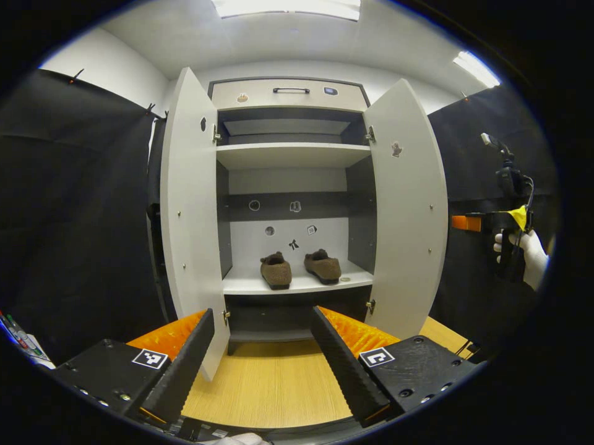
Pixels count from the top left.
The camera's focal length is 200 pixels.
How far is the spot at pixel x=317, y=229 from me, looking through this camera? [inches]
Depth: 31.6 inches.
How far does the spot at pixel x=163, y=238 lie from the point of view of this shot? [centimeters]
Looks like 23.9 centimeters.
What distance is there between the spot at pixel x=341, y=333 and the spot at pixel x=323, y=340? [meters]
~0.017 meters
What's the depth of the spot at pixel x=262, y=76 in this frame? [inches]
19.5 inches or so.
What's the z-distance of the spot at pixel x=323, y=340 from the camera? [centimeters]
It's about 11.4 centimeters away.
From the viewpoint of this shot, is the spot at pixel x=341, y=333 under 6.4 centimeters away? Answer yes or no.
No.
